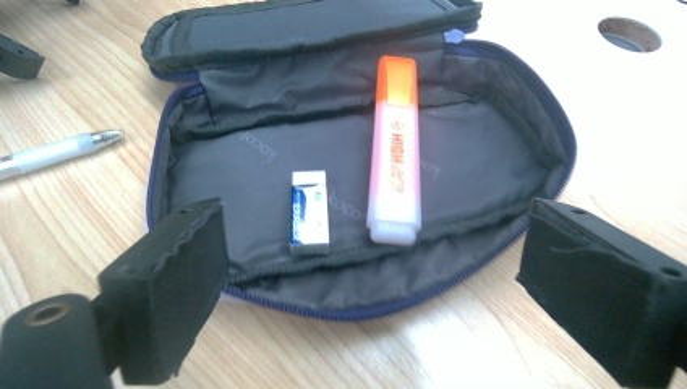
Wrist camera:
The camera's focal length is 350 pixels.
In the real scene, the silver pen at 57,151 and the small white eraser at 310,206 are separated by 0.15 metres, point to point.
From where the picture was taken, the small white eraser at 310,206 is about 0.17 metres away.
A string stretched from the point at 629,21 to the open grey pencil case at 268,98 would measure 0.32 metres.
Comparing how far the point at 569,170 and the open grey pencil case at 268,98 are from the camera, the nearer is the point at 569,170.
The z-distance from the camera to the silver pen at 57,151 is 0.20 metres.
The z-distance from the camera to the point at 629,21 is 0.30 metres.
Measured from the camera, the orange highlighter at 396,154 is 0.18 metres away.
